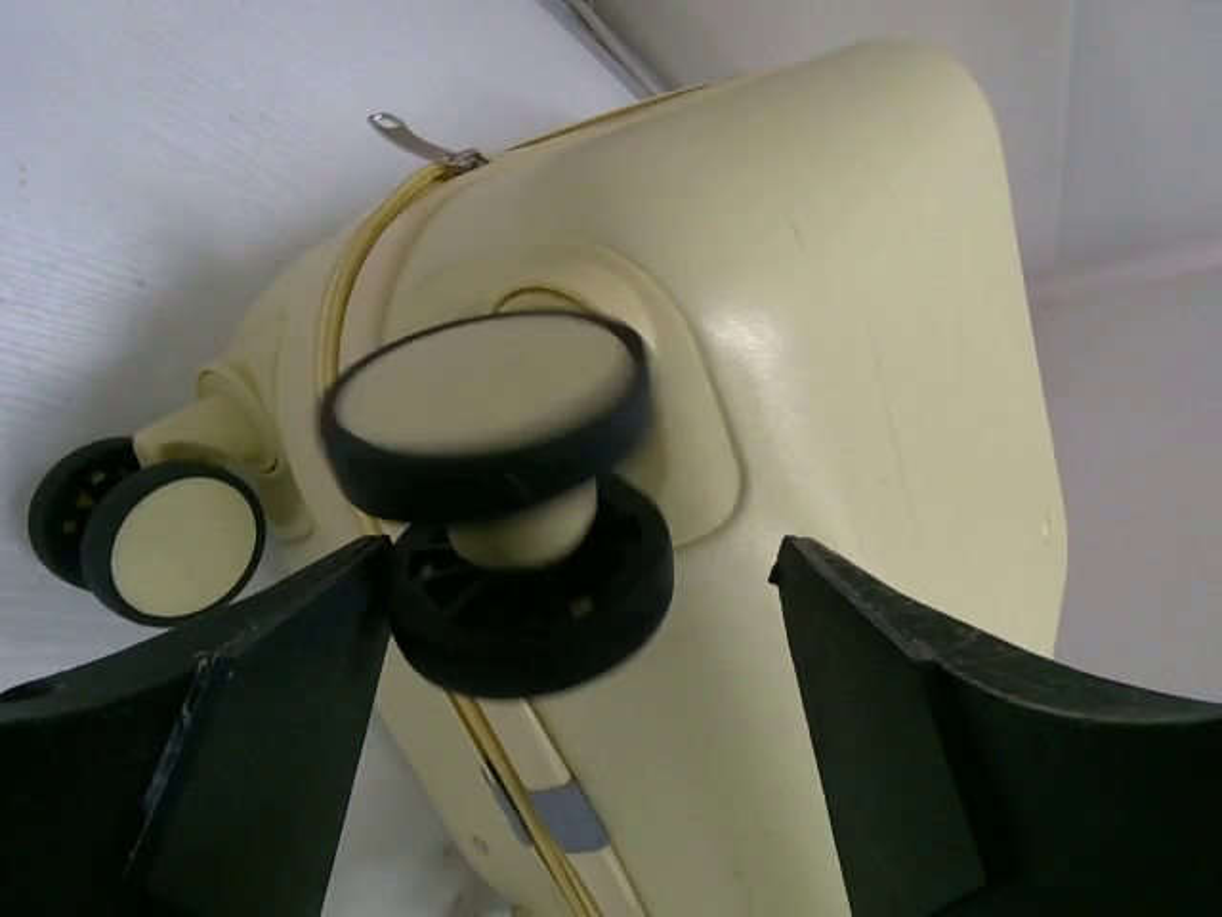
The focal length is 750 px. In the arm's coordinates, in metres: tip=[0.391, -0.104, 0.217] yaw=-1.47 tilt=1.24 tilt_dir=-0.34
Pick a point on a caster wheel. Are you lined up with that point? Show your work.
Caster wheel: pixel (172, 545)
Going straight down, the gripper lands at: (587, 550)
Gap right in the image ≈ -0.018 m
Gap up in the image ≈ 0.005 m
Image right, in the arm's axes = (cos(yaw), sin(yaw)) = (cos(-1.47), sin(-1.47)) = (0.101, -0.995)
Image up, in the arm's axes = (-sin(yaw), cos(yaw)) = (0.995, 0.101)
Move = gap right * image right + gap up * image up = -0.018 * (0.101, -0.995) + 0.005 * (0.995, 0.101) = (0.003, 0.018) m
Target = tip + move = (0.391, -0.104) + (0.003, 0.018) = (0.394, -0.086) m
Length of the move = sqrt(0.003^2 + 0.018^2) = 0.018 m
Lined up (within 0.02 m)? 0.018 < 0.02, so yes
